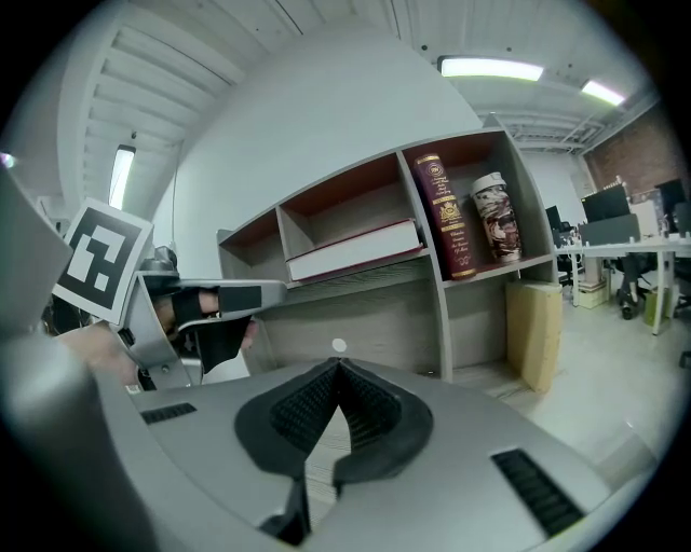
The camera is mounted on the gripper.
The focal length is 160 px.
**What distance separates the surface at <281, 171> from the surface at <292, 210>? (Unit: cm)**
Roughly 25.9 cm in a straight line.

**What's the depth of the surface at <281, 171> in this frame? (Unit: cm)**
It's about 52.9 cm away.

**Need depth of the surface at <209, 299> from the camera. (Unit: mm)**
The camera is 103 mm from the surface at <209, 299>.

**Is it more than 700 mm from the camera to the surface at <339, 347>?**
no

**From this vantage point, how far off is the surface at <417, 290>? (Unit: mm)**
398 mm from the camera.

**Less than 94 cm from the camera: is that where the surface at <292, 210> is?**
yes

